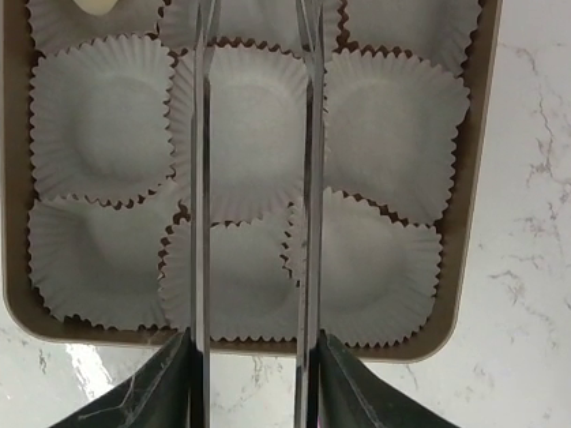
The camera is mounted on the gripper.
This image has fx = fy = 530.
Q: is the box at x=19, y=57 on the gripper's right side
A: No
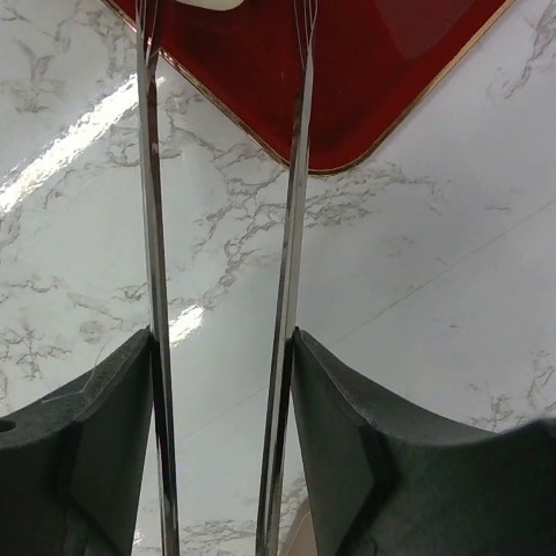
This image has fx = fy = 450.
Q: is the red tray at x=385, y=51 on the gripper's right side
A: Yes
